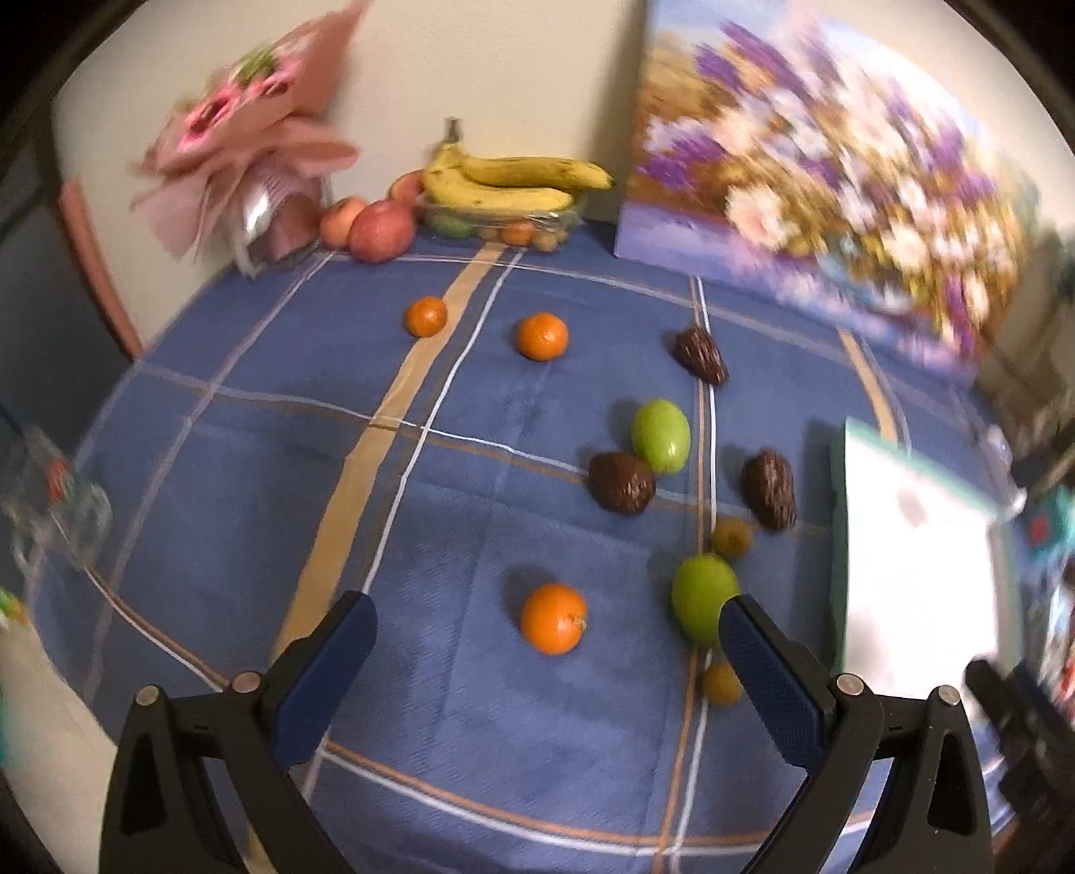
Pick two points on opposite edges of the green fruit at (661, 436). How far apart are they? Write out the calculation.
Physical span ~ 3.8 cm
Edges: (631, 436), (690, 436)
Span in pixels = 690 - 631 = 59 px
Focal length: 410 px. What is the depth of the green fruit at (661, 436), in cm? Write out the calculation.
Depth = focal length * physical span / span in pixels = 410 * 3.8 / 59 = 26.4 cm
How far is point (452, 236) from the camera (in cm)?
41.5
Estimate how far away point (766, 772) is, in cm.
16.3
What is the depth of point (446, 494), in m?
0.248
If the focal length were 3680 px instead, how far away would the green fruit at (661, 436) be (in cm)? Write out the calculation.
Depth = focal length * physical span / span in pixels = 3680 * 3.8 / 59 = 237.0 cm
